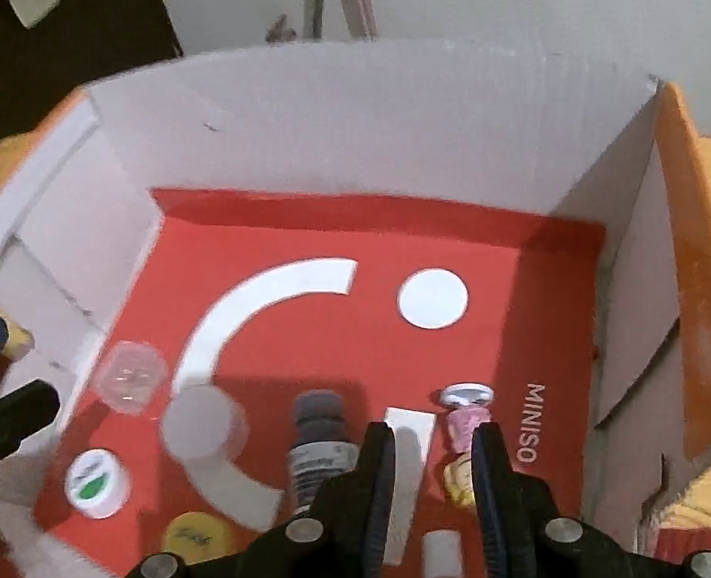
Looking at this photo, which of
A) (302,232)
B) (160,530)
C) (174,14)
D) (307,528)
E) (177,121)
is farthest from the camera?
(174,14)

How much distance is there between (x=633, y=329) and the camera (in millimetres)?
164

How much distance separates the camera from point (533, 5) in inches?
38.42

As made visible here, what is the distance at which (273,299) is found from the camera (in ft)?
0.836

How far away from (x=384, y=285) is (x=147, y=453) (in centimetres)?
15.0

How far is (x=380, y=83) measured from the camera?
0.628 feet

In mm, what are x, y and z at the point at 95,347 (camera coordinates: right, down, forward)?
(-163, 33, 265)

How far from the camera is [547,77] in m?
0.160

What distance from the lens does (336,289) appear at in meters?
0.250

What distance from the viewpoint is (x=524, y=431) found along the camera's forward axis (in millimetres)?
187

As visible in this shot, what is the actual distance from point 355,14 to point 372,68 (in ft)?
3.855

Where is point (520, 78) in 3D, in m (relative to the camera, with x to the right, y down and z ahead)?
(0.061, -0.082, 0.165)

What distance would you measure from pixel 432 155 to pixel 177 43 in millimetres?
1644

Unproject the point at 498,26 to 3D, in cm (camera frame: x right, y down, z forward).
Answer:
(34.1, -68.4, 106.5)

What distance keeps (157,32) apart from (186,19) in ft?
0.356

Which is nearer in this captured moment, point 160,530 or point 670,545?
point 670,545

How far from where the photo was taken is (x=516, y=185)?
0.207 metres

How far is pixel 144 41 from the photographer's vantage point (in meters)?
1.326

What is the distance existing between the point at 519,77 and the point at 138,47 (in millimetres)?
1556

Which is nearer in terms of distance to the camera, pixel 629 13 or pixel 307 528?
pixel 307 528

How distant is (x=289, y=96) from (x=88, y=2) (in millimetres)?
1366

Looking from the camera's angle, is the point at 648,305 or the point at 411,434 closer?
the point at 648,305

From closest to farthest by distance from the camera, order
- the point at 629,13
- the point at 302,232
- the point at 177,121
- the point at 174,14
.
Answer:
the point at 177,121 < the point at 302,232 < the point at 629,13 < the point at 174,14
